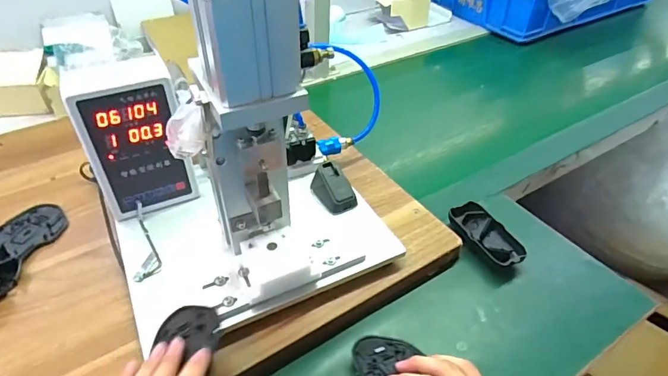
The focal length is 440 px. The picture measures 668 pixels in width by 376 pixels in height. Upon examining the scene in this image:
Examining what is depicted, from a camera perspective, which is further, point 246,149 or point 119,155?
point 119,155

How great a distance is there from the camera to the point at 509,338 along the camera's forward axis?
50.9 cm

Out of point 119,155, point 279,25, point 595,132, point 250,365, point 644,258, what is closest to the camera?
point 279,25

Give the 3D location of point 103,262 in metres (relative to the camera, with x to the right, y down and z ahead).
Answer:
(-0.284, 0.091, 0.545)

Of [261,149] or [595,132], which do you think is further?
[595,132]

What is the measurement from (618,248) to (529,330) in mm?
965

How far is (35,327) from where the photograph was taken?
0.48 m

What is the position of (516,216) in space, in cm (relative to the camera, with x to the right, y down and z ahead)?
(26.8, 4.2, 65.1)

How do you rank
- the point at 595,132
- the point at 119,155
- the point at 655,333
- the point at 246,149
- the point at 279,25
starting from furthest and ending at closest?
the point at 655,333 → the point at 595,132 → the point at 119,155 → the point at 246,149 → the point at 279,25

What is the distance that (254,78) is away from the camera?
1.056 feet

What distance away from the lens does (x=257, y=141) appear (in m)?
0.39

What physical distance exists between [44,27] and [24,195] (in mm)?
422

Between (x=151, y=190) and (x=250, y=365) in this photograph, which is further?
(x=151, y=190)

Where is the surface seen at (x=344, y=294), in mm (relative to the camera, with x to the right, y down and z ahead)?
(13, 125, 521)

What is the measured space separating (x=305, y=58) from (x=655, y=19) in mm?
2432

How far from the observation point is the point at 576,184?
126.9cm

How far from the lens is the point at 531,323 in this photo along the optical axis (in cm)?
52.5

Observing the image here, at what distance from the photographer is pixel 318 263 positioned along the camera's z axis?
1.635ft

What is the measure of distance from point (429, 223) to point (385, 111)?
0.42m

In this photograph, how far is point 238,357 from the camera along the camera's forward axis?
1.483 ft

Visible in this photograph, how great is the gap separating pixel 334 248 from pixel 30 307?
35.2 cm

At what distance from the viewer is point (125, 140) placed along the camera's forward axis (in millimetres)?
508

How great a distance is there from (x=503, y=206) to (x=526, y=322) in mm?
192
